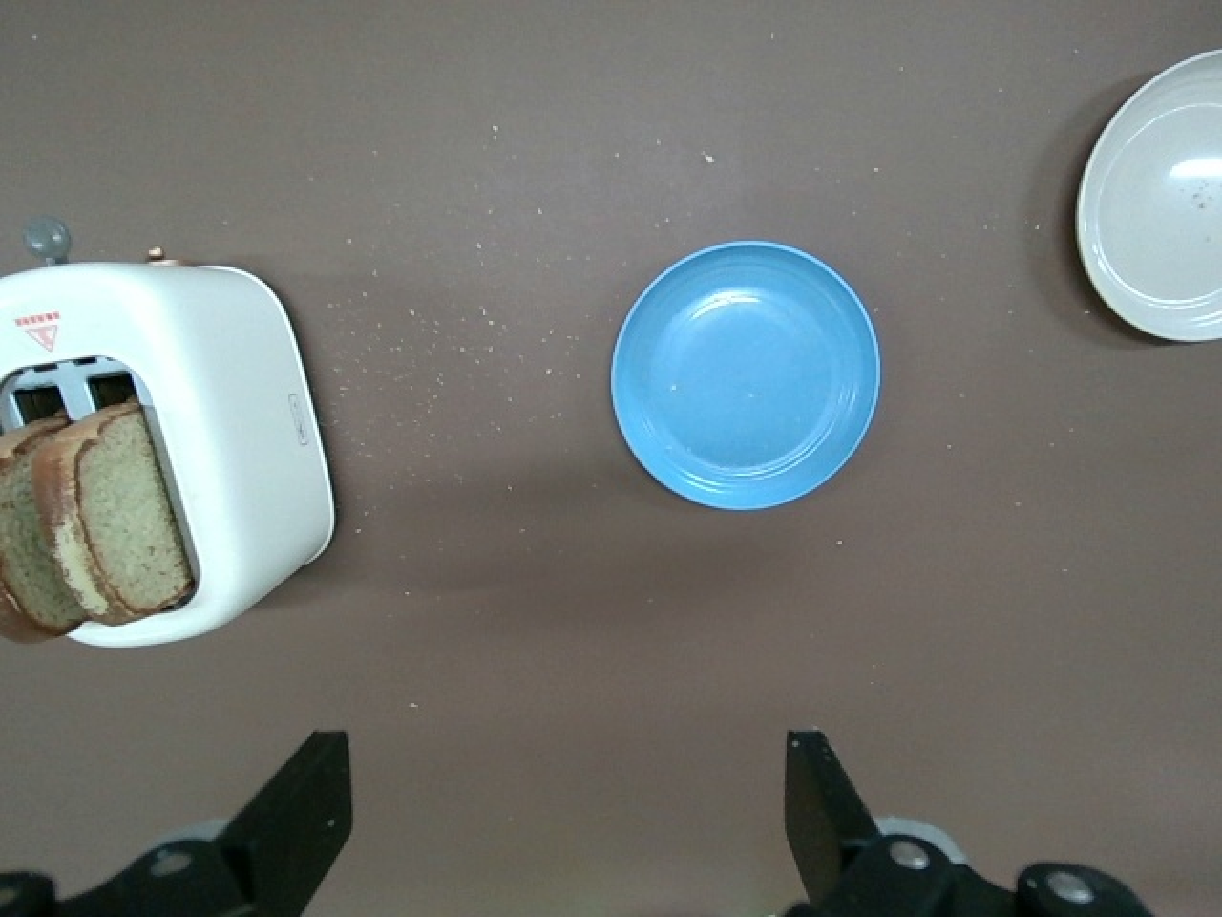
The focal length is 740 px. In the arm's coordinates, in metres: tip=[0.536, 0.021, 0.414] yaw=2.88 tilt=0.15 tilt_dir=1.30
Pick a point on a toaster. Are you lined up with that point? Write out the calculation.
Toaster: pixel (230, 384)
Where the gripper would land: (603, 417)
Error right in the image ≈ -0.222 m
Error up in the image ≈ 0.046 m
Image right, in the arm's axes = (cos(yaw), sin(yaw)) = (cos(2.88), sin(2.88)) = (-0.966, 0.259)
Image up, in the arm's axes = (-sin(yaw), cos(yaw)) = (-0.259, -0.966)
Move = error right × image right + error up × image up = -0.222 × (-0.966, 0.259) + 0.046 × (-0.259, -0.966) = (0.203, -0.102) m
Goal = tip + move = (0.536, 0.021) + (0.203, -0.102) = (0.739, -0.081) m
Distance to move = √(0.203² + (-0.102)²) = 0.227 m
Lined up (within 0.02 m)? 0.227 ≥ 0.02, so no
